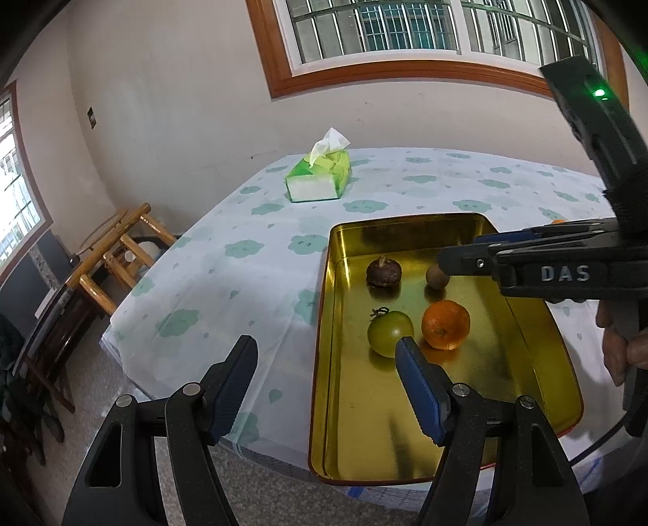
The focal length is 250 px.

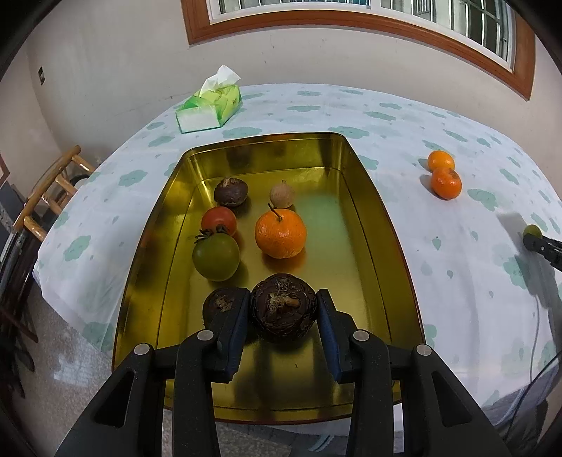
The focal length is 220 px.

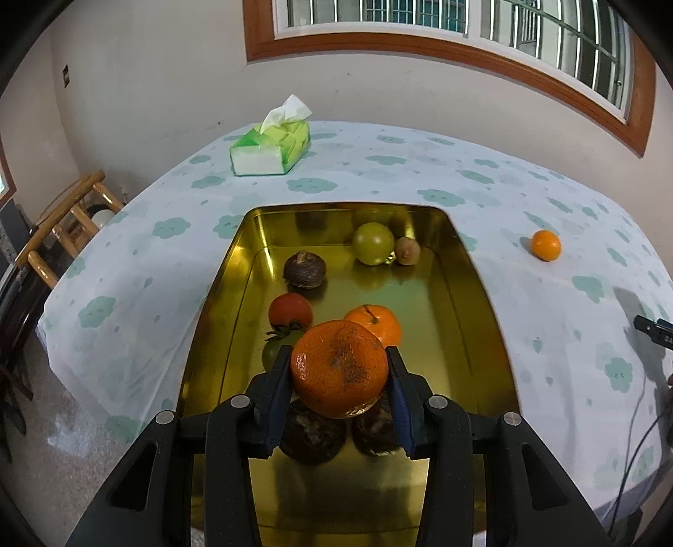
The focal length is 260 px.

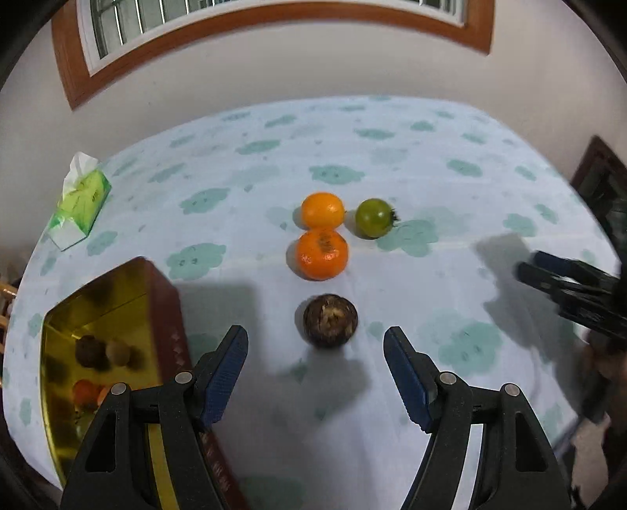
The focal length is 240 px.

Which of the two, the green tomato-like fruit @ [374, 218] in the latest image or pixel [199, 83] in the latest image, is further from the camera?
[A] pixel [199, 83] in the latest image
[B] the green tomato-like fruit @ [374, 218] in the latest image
[A] pixel [199, 83] in the latest image

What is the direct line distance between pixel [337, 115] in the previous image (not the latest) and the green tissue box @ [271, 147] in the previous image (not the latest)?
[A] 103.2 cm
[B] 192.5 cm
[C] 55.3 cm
[C] 55.3 cm

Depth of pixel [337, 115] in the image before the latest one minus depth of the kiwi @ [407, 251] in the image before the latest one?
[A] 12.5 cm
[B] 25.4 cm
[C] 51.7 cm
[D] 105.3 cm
[C] 51.7 cm

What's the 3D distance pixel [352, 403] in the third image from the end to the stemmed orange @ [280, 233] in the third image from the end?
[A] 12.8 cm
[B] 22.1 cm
[A] 12.8 cm

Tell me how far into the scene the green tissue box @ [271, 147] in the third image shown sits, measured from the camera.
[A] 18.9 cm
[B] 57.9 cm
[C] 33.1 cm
[C] 33.1 cm

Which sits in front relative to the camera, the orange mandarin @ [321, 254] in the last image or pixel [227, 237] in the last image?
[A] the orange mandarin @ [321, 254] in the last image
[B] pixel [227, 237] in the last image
[A] the orange mandarin @ [321, 254] in the last image

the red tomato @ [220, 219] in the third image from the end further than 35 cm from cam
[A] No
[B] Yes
[A] No

